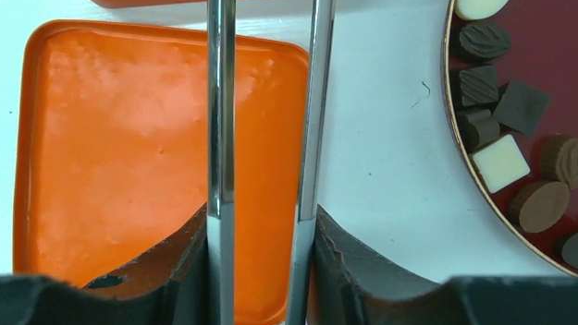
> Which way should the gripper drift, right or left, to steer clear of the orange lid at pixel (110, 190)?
Right
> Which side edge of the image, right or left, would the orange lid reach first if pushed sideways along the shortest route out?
Left
